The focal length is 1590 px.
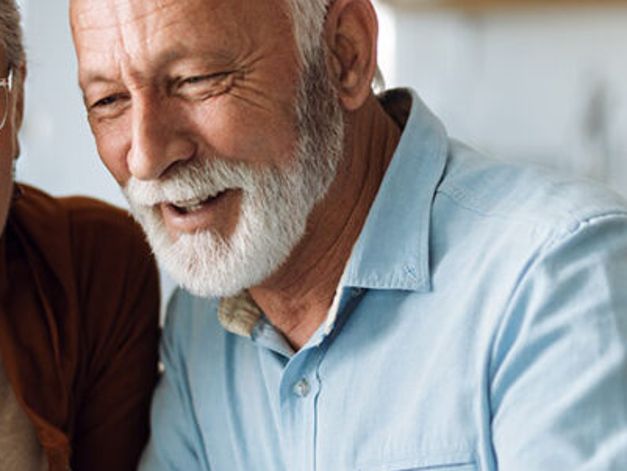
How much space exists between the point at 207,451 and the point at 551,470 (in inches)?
19.3

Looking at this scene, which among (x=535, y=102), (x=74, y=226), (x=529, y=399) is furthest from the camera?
(x=535, y=102)

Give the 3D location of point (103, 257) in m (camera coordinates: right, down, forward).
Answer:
(-0.23, 0.02, 1.70)

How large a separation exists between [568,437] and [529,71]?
430cm

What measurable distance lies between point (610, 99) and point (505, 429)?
4.13 metres

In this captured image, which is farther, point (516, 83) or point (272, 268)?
point (516, 83)

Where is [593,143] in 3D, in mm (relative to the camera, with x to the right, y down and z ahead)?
(881, -290, 5101)

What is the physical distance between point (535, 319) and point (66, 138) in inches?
184

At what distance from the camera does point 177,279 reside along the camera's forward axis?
143 cm

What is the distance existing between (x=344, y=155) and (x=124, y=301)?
1.14 feet

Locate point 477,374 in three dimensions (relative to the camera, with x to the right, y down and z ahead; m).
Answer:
(0.13, 0.11, 1.26)

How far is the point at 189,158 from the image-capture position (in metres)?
1.40

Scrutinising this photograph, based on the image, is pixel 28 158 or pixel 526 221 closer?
pixel 526 221

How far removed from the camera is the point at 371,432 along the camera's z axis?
134 centimetres

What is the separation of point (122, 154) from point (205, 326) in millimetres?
219

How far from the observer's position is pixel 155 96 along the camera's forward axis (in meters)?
1.38

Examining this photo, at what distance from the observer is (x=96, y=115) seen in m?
1.42

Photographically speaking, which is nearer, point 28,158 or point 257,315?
point 257,315

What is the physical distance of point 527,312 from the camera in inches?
47.7

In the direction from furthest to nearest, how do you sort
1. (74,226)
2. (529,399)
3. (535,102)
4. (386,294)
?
(535,102) > (74,226) > (386,294) > (529,399)

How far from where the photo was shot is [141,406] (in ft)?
5.48

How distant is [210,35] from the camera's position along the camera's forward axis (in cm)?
137

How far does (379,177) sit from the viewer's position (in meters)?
1.51
